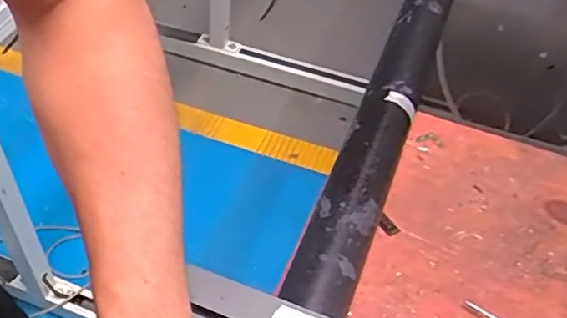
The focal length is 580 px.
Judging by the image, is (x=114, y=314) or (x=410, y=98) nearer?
(x=114, y=314)

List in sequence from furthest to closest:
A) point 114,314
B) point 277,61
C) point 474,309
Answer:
point 277,61
point 474,309
point 114,314

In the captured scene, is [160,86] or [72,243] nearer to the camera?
[160,86]

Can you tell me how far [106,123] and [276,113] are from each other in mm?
1725

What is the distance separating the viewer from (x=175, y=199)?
0.328 m

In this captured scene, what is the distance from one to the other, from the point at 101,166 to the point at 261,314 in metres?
0.209

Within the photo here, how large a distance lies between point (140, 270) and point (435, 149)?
1.710 ft

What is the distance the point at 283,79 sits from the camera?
79.33 inches

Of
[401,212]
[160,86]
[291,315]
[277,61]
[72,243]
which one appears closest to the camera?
[160,86]

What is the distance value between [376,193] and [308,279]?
13.7cm

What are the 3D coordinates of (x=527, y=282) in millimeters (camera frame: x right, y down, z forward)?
(250, 130, 622)

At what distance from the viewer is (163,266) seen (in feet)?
1.039

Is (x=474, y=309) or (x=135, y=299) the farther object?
(x=474, y=309)

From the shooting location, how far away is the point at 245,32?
2.106 m

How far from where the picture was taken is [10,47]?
6.348 ft

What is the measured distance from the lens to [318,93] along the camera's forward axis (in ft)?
6.497

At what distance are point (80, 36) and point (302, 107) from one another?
5.584ft

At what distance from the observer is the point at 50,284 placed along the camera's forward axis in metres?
1.259

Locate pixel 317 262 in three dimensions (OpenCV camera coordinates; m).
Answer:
(0.030, 0.094, 0.521)

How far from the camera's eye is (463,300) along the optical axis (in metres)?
0.599

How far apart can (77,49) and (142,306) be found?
145 mm

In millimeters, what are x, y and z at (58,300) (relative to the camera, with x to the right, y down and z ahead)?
(-530, 332, 1277)

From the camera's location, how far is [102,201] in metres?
0.310
